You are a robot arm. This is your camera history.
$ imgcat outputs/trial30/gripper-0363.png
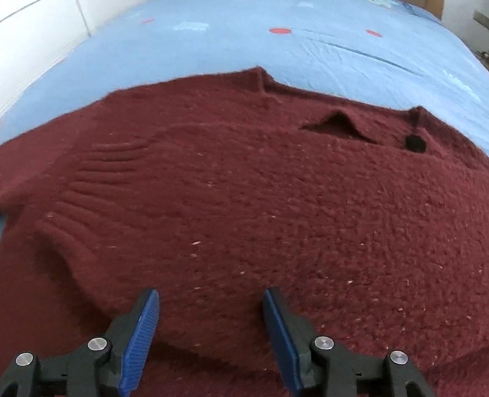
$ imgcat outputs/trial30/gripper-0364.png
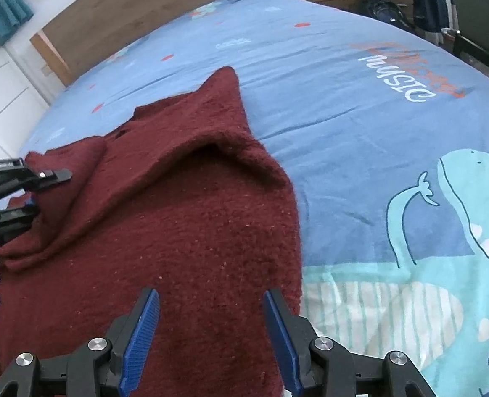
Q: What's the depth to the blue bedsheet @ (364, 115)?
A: Somewhere near 251 millimeters.
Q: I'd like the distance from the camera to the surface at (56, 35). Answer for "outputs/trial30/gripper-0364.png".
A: Close to 1193 millimeters.
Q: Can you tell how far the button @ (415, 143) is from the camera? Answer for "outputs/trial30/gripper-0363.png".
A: 180 millimeters, roughly.
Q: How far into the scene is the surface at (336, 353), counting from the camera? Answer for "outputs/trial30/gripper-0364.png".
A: Close to 68 millimeters.
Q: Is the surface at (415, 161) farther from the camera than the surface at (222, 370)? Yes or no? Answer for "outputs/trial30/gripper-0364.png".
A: Yes.
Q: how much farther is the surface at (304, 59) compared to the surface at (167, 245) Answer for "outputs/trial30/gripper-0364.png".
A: Estimated 177 millimeters.
